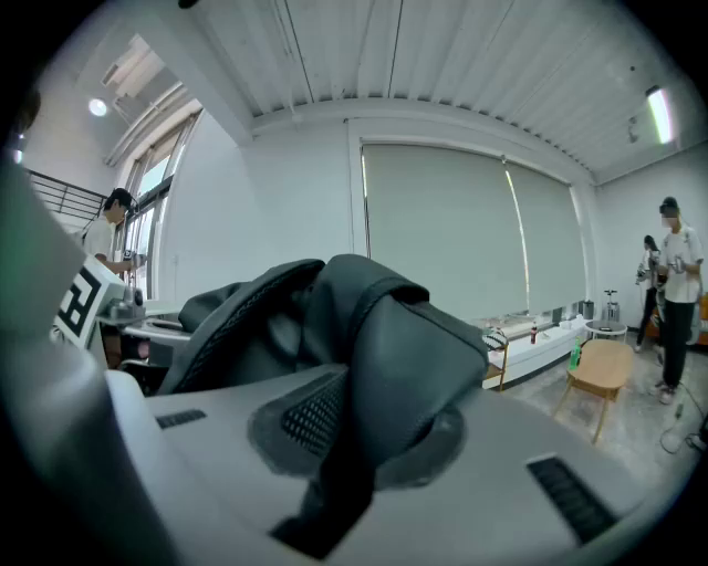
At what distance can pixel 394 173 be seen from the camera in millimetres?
1250

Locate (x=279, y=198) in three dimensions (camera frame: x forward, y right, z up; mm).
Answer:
(1198, -635, 683)

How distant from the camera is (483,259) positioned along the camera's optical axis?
1.24 m

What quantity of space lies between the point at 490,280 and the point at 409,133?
1494 millimetres

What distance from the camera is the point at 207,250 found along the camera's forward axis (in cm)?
120.8

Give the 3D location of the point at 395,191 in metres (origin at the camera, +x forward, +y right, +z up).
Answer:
(1.254, 0.312, 0.746)

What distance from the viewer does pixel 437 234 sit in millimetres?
1250

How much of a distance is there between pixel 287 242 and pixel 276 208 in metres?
0.32

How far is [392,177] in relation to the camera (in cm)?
125.2

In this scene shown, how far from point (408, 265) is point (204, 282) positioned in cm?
180.8

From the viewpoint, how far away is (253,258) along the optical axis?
1.20m

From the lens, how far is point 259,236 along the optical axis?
1201mm

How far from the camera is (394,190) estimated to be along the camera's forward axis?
49.38 inches

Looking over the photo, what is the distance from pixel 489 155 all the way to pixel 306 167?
70.40 inches

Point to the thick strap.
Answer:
[387, 354]
